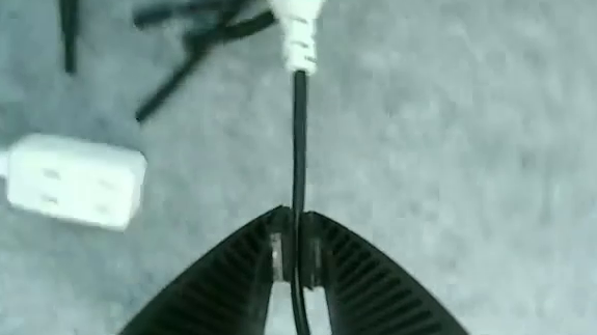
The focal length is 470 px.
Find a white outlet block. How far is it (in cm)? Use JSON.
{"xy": [73, 179], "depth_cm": 19.2}
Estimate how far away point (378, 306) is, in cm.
9.5
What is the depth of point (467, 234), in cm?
22.0
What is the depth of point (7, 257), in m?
0.229
